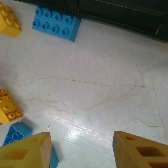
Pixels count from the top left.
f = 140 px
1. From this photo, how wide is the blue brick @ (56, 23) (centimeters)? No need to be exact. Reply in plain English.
The physical width of the blue brick @ (56, 23) comes out to 3 centimeters.
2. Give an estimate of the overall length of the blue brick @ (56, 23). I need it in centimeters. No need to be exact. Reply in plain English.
A ruler laid along the blue brick @ (56, 23) would read about 7 centimeters.
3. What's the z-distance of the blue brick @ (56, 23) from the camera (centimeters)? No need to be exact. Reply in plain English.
The estimated depth of the blue brick @ (56, 23) from the camera is 19 centimeters.
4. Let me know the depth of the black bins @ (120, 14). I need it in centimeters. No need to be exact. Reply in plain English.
The z-distance from the camera to the black bins @ (120, 14) is 15 centimeters.
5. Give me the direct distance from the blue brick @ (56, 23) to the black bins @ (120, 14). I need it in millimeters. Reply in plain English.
The black bins @ (120, 14) lies at a distance from the blue brick @ (56, 23) of about 89 millimeters.
